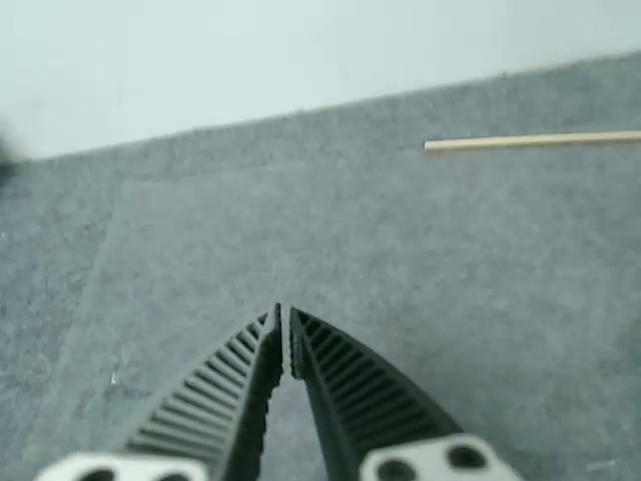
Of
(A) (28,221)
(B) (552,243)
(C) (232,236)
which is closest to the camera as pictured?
(B) (552,243)

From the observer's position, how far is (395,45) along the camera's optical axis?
44.5 centimetres

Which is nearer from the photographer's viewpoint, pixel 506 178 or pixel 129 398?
pixel 129 398

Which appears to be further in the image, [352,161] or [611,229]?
[352,161]

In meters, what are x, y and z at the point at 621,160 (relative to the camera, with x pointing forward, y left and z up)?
(0.374, -0.250, 0.066)

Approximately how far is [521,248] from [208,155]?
0.297 meters

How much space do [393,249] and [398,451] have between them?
27.1cm

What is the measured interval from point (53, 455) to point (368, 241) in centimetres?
24.6

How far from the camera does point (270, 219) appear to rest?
1.236 ft

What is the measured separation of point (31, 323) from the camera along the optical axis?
0.334m

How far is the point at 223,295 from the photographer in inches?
12.99

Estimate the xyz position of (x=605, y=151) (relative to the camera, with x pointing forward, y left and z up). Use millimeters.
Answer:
(383, -242, 75)

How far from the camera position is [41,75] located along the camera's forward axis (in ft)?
1.408

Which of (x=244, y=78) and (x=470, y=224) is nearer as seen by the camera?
(x=470, y=224)

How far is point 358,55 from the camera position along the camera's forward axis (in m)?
0.449

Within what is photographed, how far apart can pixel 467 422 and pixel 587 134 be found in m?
0.289

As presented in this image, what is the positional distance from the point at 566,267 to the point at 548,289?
0.95 inches

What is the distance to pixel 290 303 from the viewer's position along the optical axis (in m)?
0.318

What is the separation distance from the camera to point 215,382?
9.5 centimetres

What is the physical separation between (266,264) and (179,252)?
0.075m

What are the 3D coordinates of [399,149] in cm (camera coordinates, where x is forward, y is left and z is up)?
(41.9, -7.5, 8.5)

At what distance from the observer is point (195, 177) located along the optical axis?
1.404ft

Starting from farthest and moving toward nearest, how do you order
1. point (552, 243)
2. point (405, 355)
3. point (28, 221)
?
point (28, 221) > point (552, 243) > point (405, 355)
